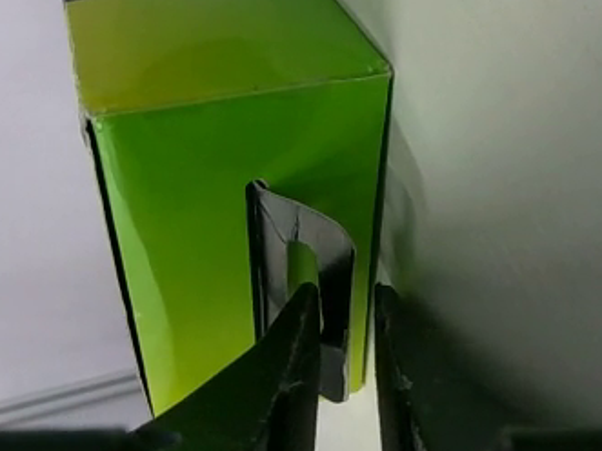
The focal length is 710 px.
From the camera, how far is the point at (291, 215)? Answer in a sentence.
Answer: The distance from the camera to the point at (291, 215) is 127 millimetres.
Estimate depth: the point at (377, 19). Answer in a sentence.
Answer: The range from the camera to the point at (377, 19) is 126 millimetres.
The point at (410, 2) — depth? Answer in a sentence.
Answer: The range from the camera to the point at (410, 2) is 112 millimetres.
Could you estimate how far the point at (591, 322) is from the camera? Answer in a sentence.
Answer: From the viewpoint of this photo, the point at (591, 322) is 84 millimetres away.
